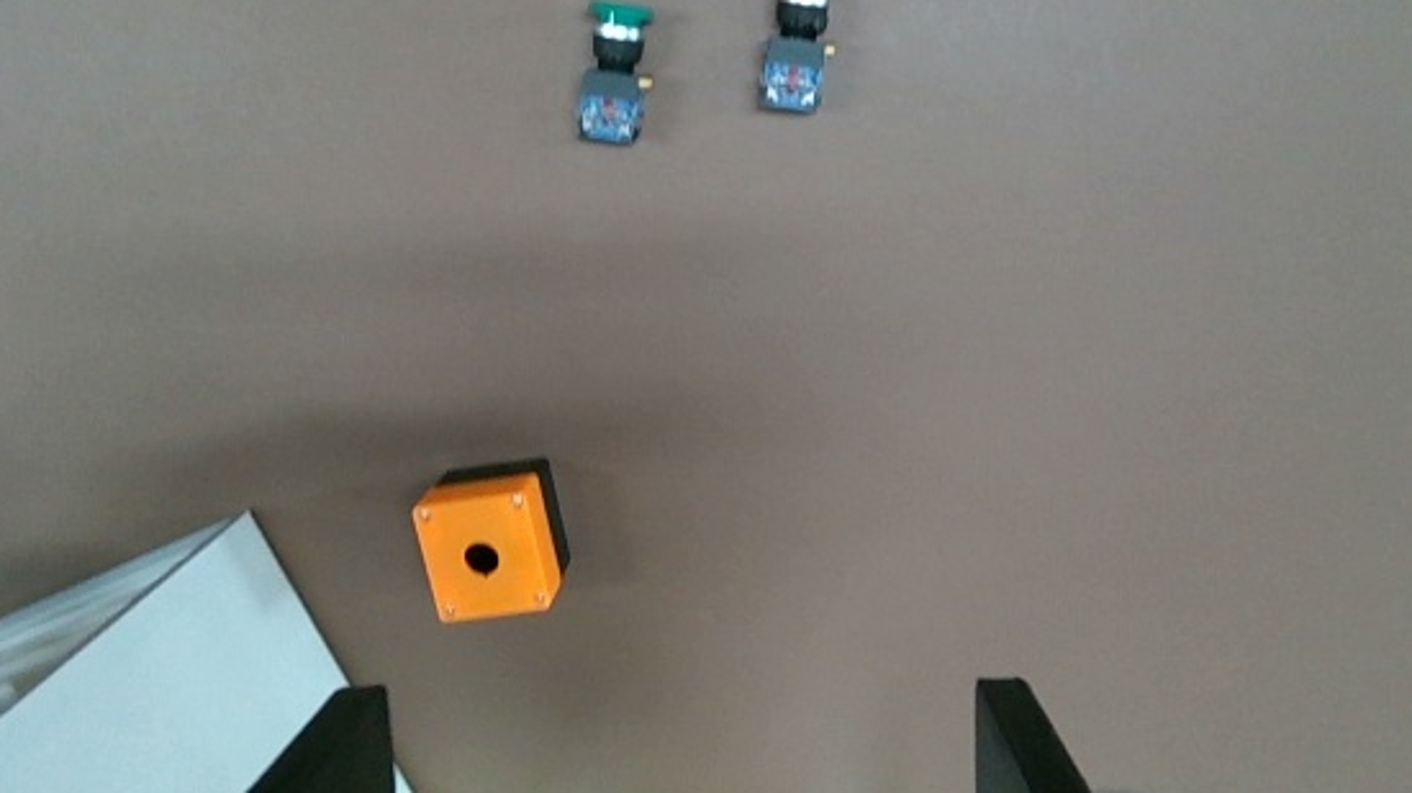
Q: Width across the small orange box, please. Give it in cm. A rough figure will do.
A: 8
